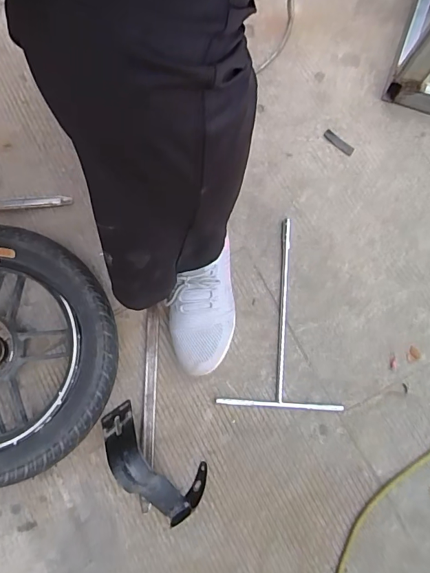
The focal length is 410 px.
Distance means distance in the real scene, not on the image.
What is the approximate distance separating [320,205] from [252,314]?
219 mm

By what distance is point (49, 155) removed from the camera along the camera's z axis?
71.3 cm

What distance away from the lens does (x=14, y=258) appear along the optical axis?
22.15 inches

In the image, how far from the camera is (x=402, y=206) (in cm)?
69.7

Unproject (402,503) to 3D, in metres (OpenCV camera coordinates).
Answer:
(0.272, 0.314, 0.587)

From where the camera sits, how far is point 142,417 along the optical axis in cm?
60.0

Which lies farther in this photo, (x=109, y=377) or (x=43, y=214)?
(x=43, y=214)

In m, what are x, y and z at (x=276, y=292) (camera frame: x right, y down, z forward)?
(0.098, 0.009, 0.651)

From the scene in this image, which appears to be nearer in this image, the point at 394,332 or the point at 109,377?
the point at 109,377

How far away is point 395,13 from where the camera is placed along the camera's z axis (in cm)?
79.0

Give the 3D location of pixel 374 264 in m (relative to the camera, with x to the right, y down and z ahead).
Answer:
(0.258, -0.035, 0.664)

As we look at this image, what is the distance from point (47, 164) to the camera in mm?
712

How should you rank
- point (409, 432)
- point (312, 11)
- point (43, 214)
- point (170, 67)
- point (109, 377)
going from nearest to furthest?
point (170, 67) < point (109, 377) < point (409, 432) < point (43, 214) < point (312, 11)

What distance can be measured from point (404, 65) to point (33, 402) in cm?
78.0

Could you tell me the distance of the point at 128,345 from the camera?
0.630 m

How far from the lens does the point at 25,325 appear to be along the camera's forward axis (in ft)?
2.087

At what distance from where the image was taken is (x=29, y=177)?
70.7 centimetres

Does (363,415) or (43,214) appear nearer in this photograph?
(363,415)

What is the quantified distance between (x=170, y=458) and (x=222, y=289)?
0.854 ft

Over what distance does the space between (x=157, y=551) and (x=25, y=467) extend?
0.721 ft

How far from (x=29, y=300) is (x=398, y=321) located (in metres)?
0.586

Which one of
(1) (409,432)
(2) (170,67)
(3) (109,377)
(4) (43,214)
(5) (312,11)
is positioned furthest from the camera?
(5) (312,11)

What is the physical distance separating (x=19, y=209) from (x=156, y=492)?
496mm
